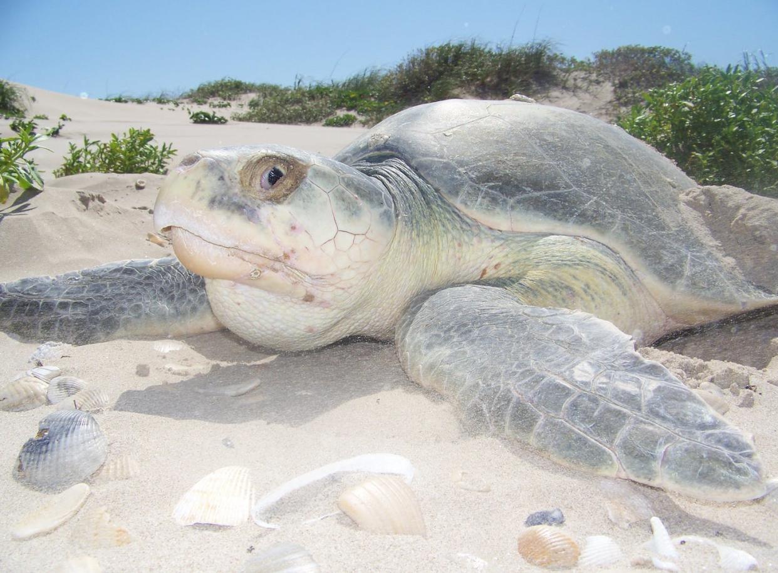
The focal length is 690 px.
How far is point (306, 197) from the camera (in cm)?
39.8
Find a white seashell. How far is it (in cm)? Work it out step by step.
Position in the image: (327, 471)
Opposite edges: (251, 508), (407, 459)
Size in pixels = √((407 − 251)² + (508 − 459)²) = 164 px
True size ≈ 7.5 cm
Depth = focal length × true size / size in pixels = 690 × 7.5 / 164 = 31.6 cm
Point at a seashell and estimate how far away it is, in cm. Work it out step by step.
Position in the image: (62, 450)
Opposite edges: (18, 478), (99, 426)
Size in pixels = √((99 − 18)² + (478 − 426)²) = 96 px
True size ≈ 4.5 cm
Depth = focal length × true size / size in pixels = 690 × 4.5 / 96 = 32.3 cm
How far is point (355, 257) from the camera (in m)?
0.424
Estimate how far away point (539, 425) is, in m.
0.324
